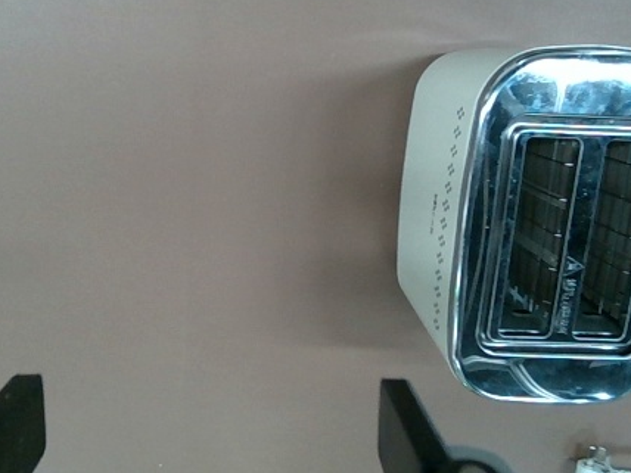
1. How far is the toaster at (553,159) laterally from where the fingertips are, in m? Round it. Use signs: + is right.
0.21
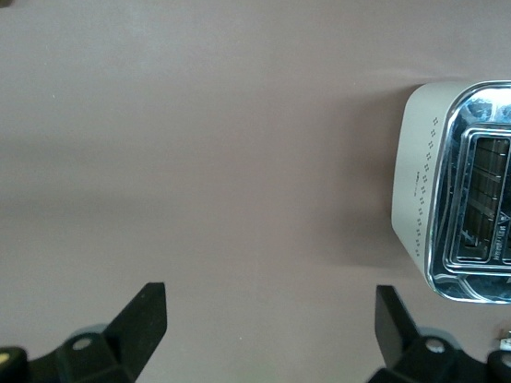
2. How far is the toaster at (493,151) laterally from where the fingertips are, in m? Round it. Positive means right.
0.22
